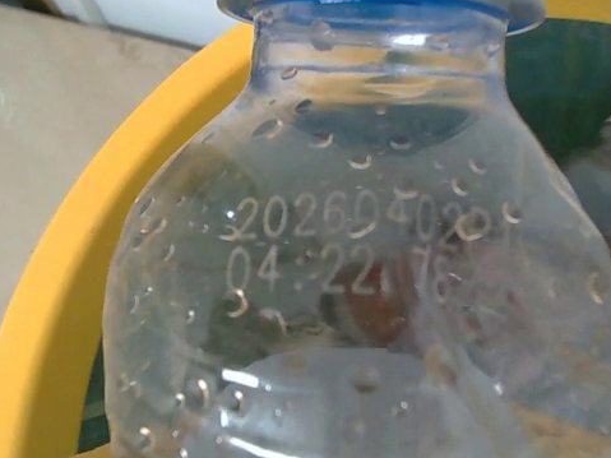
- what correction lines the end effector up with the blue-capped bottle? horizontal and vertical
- right by 1 millimeter, then up by 34 millimeters
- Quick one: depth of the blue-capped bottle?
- 61 millimeters
